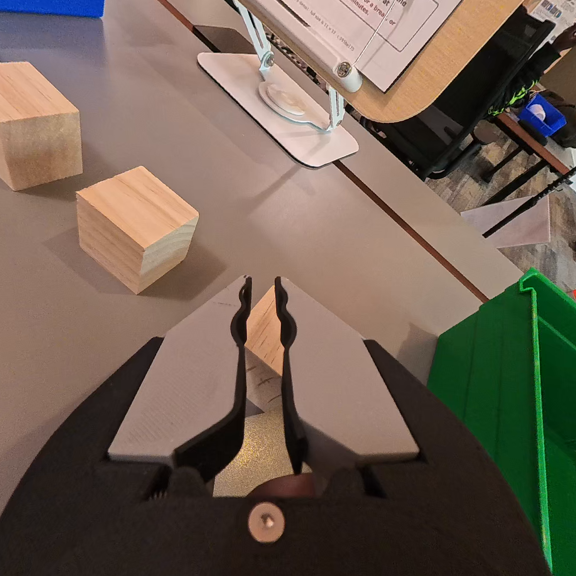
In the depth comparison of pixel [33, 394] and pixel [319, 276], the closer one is pixel [33, 394].
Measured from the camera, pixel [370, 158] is 51.5 centimeters away.
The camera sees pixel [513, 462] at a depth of 15.9 centimeters.
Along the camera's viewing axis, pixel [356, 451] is 6.3 centimeters out.
